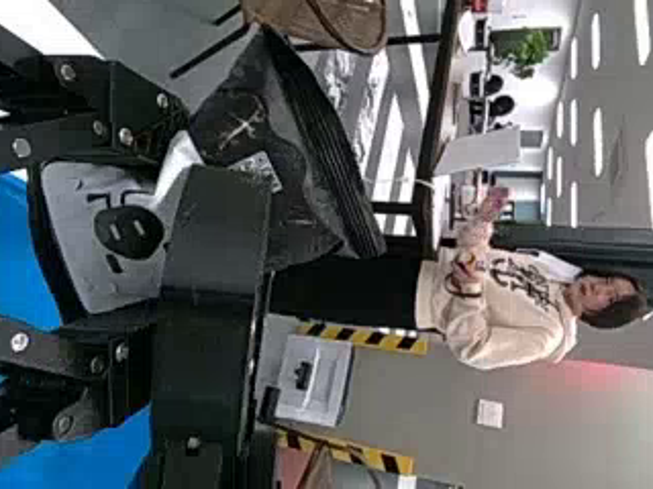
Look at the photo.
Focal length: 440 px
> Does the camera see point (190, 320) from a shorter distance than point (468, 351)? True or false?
true
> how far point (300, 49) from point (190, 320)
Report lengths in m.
2.46 m
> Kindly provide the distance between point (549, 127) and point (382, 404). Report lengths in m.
9.34 m
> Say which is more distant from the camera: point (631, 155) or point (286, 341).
point (631, 155)
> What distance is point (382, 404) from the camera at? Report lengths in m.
2.33 m
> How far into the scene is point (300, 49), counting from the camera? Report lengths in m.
2.35 m
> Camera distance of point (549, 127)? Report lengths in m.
9.56 m
